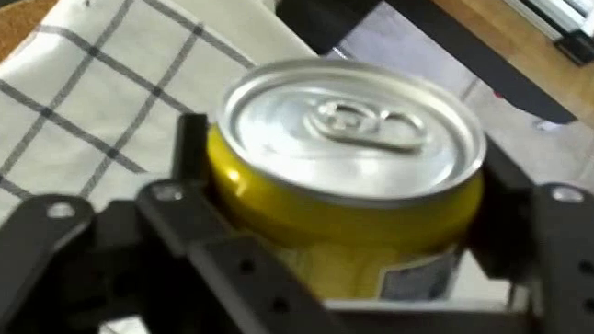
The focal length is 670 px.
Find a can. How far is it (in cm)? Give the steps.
Location: (347, 146)
Endpoints: (208, 144), (473, 216)
Apparent span = sqrt((473 - 208)^2 + (216 - 144)^2) = 275 px
True span: about 5.4 cm
Depth = focal length * true span / apparent span = 670 * 5.4 / 275 = 13.2 cm
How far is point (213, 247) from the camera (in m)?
0.099
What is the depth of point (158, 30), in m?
0.352
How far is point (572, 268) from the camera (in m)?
0.095
